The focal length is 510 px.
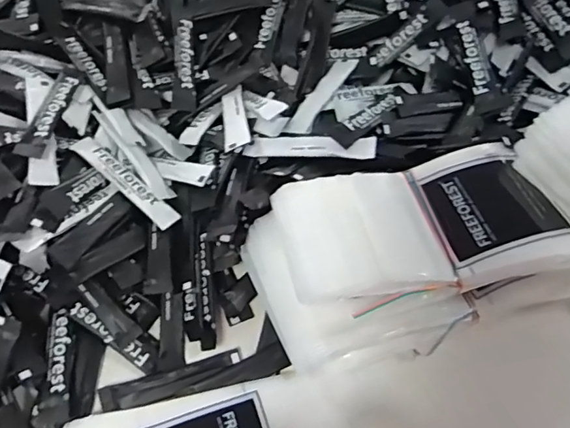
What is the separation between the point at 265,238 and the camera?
0.45 metres

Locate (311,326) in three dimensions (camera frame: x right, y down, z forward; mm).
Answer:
(21, 94, 426)

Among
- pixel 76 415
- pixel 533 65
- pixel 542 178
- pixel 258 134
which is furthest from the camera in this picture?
pixel 533 65

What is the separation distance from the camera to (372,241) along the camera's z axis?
0.40 metres

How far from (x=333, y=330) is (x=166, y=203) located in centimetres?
18.8

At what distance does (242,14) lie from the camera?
55.4 cm

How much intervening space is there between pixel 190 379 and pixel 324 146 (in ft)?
0.77

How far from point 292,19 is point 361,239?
288 mm

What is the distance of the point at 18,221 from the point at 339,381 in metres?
0.30

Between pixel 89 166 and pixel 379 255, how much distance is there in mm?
270

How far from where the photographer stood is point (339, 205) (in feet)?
1.33

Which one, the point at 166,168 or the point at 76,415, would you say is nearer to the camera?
the point at 76,415

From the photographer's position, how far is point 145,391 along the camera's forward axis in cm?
41.1

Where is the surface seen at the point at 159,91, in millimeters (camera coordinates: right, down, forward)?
(-128, -125, 508)

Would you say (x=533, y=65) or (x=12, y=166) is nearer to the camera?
(x=12, y=166)

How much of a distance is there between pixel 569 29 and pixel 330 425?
1.436ft

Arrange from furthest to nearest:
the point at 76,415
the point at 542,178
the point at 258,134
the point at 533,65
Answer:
1. the point at 533,65
2. the point at 258,134
3. the point at 542,178
4. the point at 76,415

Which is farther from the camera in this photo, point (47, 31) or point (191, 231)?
point (47, 31)

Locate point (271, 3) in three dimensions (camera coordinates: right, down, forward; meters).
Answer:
(-0.015, -0.227, 0.554)

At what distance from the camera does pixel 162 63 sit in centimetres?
51.0

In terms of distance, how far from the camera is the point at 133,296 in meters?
0.45

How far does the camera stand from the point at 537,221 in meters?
0.44

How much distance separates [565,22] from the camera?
20.76 inches
